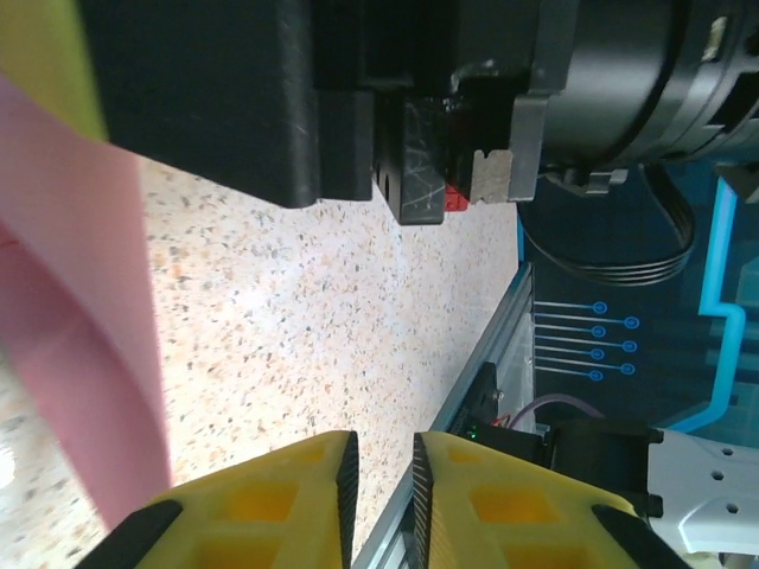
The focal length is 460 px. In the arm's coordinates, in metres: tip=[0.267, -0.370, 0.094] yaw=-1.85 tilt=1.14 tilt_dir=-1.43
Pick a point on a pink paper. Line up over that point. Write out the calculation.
Pink paper: at (77, 326)
Where the gripper would land: (130, 390)
Error right in the picture ~ -0.013 m
Error up in the picture ~ 0.021 m
Picture right, in the arm's axes = (cos(yaw), sin(yaw)) = (cos(-1.85), sin(-1.85)) = (-0.276, -0.961)
Picture up, in the arm's axes = (-sin(yaw), cos(yaw)) = (0.961, -0.276)
Move = error right * picture right + error up * picture up = -0.013 * (-0.276, -0.961) + 0.021 * (0.961, -0.276) = (0.024, 0.007) m
Target = tip + move = (0.267, -0.370) + (0.024, 0.007) = (0.291, -0.363) m
Distance to move = sqrt(0.024**2 + 0.007**2) = 0.025 m
Lined up before the move (within 0.02 m)? 0.025 >= 0.02, so no
